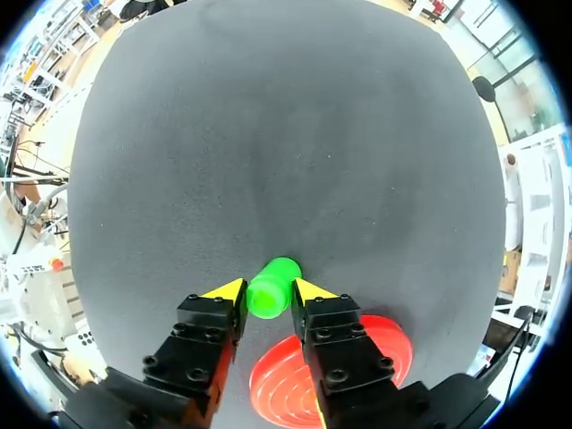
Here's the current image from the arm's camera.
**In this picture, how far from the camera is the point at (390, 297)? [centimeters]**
Maybe 14.5 cm.

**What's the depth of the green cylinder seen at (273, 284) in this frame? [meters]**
Its depth is about 0.093 m.

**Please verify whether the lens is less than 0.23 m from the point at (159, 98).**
Yes.

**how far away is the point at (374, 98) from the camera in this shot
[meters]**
It's 0.150 m away.

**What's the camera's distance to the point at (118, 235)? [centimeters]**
Close to 13.4 cm.

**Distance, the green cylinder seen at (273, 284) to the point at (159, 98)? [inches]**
It comes to 7.8 in.

